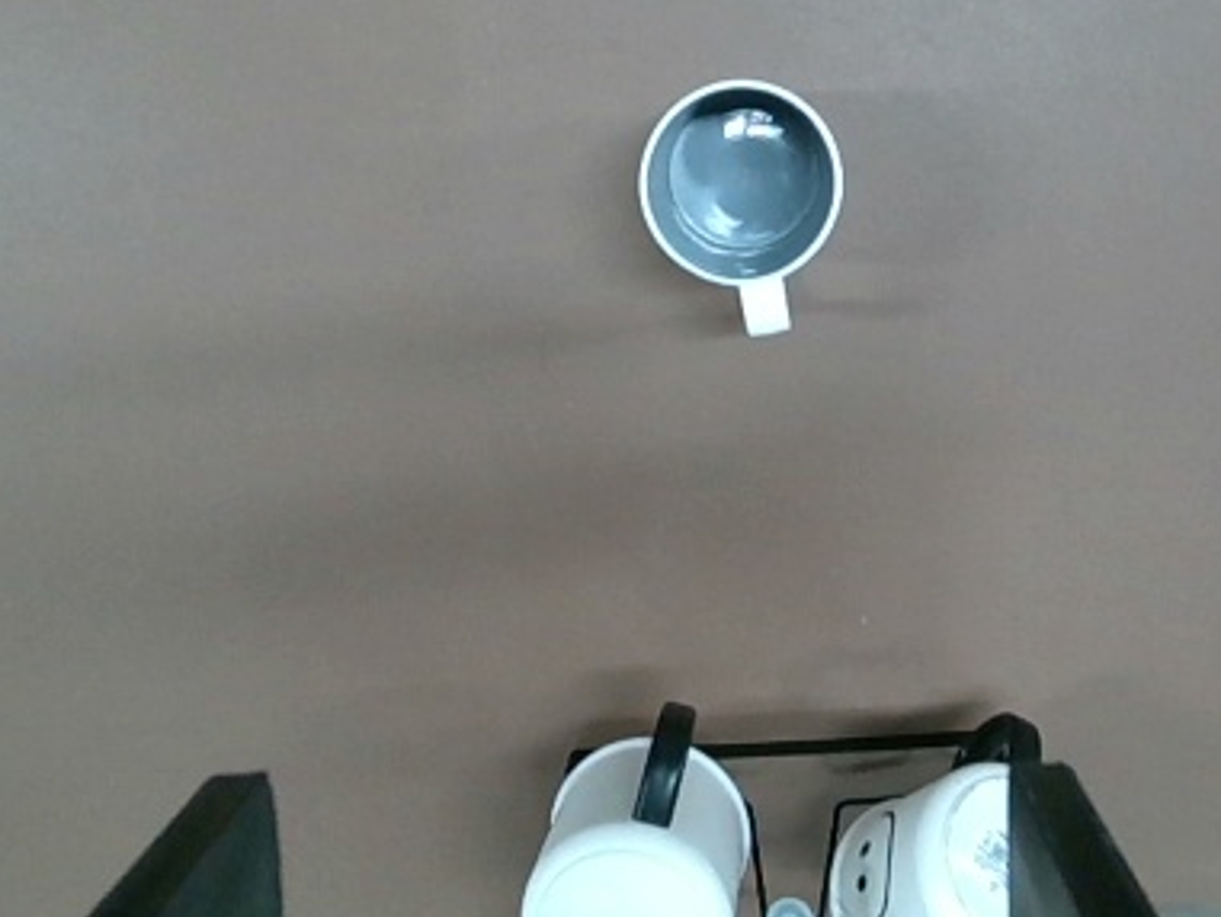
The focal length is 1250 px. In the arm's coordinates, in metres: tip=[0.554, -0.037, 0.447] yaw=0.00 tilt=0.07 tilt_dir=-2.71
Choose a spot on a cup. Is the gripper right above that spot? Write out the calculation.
Cup: pixel (629, 912)
Spot straight below the gripper: (753, 327)
Offset right in the image ≈ -0.048 m
Offset up in the image ≈ -0.218 m
Image right, in the arm's axes = (cos(yaw), sin(yaw)) = (cos(0.00), sin(0.00)) = (1.000, 0.000)
Image up, in the arm's axes = (-sin(yaw), cos(yaw)) = (0.000, 1.000)
Move = offset right × image right + offset up × image up = -0.048 × (1.000, 0.000) + (-0.218) × (0.000, 1.000) = (-0.048, -0.218) m
New position = tip + move = (0.554, -0.037) + (-0.048, -0.218) = (0.506, -0.255) m
Length of the move = √((-0.048)² + (-0.218)²) = 0.223 m
Lined up (within 0.02 m)? 0.223 ≥ 0.02, so no
